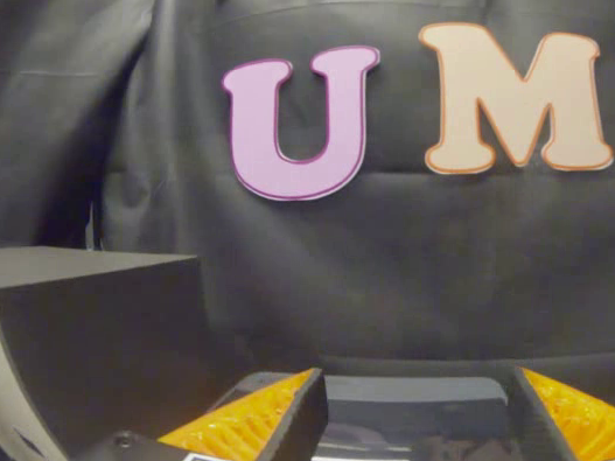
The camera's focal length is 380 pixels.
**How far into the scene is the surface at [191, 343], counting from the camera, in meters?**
0.457 meters

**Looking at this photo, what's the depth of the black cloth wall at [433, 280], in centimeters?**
59.8 centimeters

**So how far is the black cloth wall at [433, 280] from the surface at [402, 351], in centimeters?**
16.2 centimeters

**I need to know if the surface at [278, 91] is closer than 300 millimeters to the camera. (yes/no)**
No

